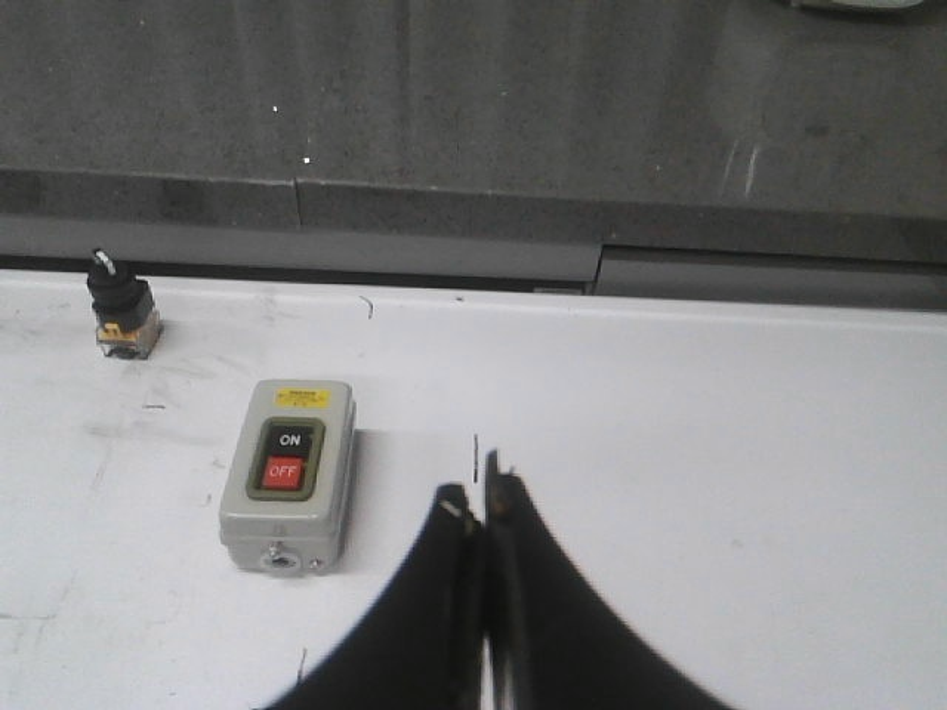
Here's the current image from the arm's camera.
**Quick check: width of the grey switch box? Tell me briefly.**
About 59 mm, judging by the image.

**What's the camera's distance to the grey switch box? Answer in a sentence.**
The camera is 360 mm from the grey switch box.

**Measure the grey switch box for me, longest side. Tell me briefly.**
About 105 mm, I think.

